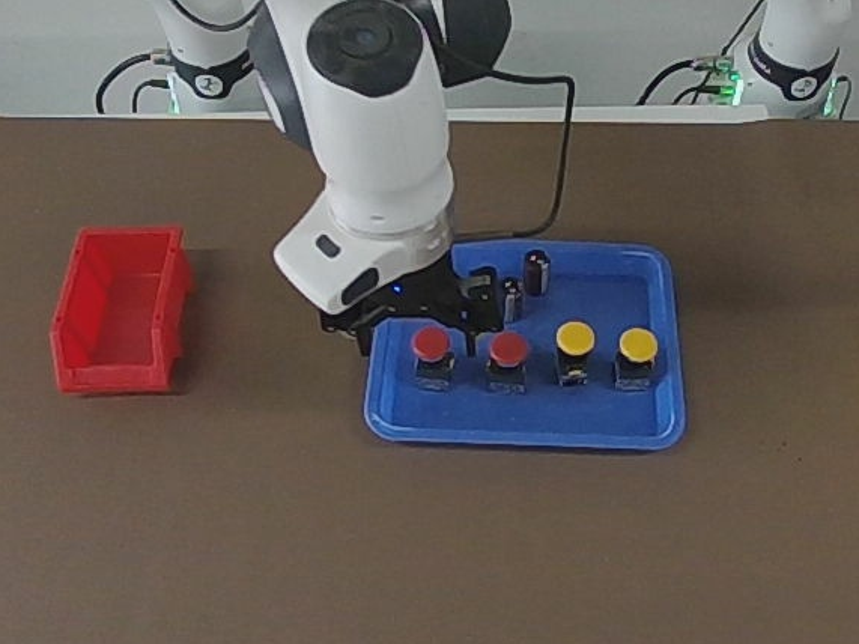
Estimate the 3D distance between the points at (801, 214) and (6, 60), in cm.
163.2
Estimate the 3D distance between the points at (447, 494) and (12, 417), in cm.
46.7
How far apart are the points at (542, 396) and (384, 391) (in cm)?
16.9
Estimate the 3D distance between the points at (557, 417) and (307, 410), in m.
0.27
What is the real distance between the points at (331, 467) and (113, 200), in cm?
46.9
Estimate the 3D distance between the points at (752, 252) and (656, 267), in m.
0.13
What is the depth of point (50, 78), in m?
1.95
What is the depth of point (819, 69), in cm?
130.0
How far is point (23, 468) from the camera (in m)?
0.94
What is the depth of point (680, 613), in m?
0.87
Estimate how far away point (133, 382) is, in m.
0.97
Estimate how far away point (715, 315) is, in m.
1.07
